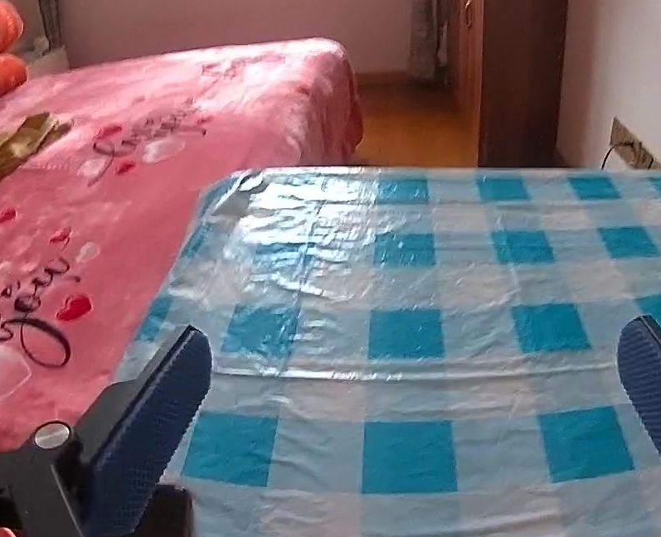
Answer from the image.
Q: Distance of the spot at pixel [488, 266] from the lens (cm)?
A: 44.5 centimetres.
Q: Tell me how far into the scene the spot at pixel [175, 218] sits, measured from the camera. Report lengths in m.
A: About 0.760 metres from the camera.
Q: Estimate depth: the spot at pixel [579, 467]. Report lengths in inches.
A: I'd say 10.8 inches.
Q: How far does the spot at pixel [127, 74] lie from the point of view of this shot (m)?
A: Estimated at 1.682 metres.
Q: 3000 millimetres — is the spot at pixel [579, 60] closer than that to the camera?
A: yes
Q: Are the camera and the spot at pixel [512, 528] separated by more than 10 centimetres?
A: yes
